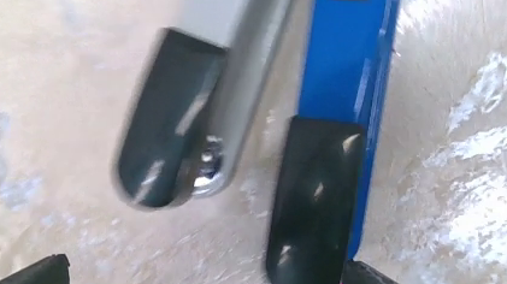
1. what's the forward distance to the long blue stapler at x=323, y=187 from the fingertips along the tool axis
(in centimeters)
about 2.0 cm
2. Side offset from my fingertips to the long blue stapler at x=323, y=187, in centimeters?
right 3.8 cm
